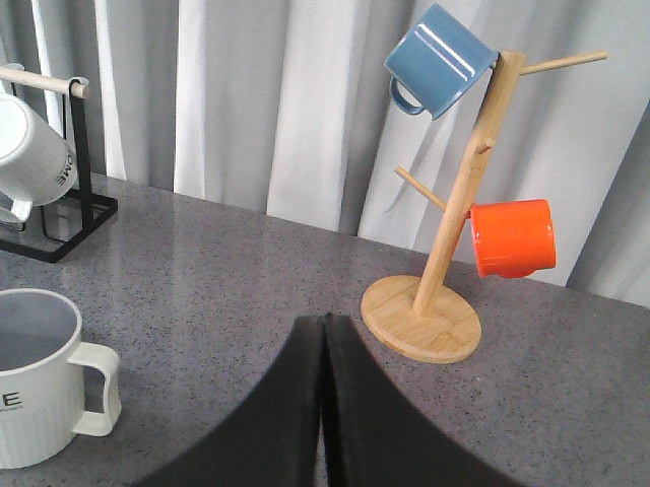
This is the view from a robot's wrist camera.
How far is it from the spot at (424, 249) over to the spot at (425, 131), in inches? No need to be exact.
roughly 7 inches

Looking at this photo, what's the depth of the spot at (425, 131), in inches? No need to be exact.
roughly 23 inches

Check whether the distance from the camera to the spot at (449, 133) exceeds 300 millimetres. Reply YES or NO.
YES

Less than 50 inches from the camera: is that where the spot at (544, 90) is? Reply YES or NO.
YES

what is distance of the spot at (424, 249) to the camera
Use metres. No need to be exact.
roughly 0.69 metres

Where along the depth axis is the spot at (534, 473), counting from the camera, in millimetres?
roughly 413 millimetres

